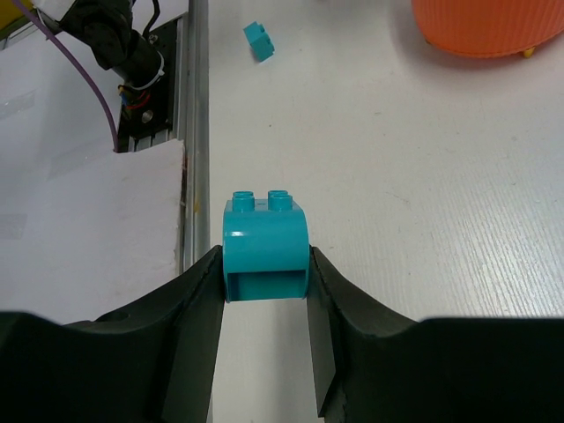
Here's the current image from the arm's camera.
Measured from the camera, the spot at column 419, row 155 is 31.7 cm away.
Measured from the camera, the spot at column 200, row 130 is 44.8 cm away.
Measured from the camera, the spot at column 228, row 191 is 39.3 cm away.
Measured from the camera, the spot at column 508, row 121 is 29.4 cm away.
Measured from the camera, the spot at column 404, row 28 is 36.9 cm away.
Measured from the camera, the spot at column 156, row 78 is 49.0 cm away.
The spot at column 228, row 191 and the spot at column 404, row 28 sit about 26.1 cm from each other.
